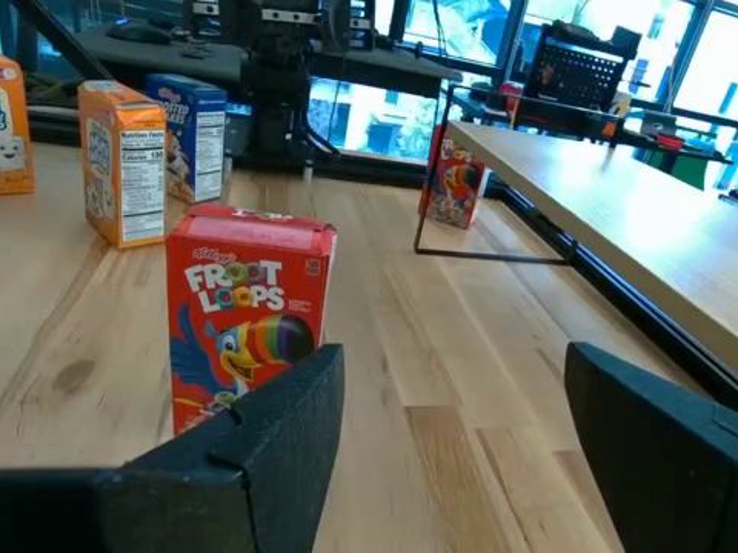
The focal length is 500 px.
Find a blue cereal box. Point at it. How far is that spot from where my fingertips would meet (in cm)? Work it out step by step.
Where the fingertips would meet: at (462, 361), depth ~ 10.9 cm
Blue cereal box: at (194, 100), depth ~ 49.9 cm
Forward = object depth - fingertip depth = 49.9 - 10.9 = 39.0 cm
Right of the fingertips ~ -23.2 cm
Down from the fingertips ~ -19.6 cm
Distance = sqrt(forward**2 + right**2 + down**2) = sqrt(39.0**2 + (-23.2)**2 + (-19.6)**2) = 49.4 cm
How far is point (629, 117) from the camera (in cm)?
282.9
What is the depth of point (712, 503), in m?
0.061
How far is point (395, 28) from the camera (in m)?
1.488
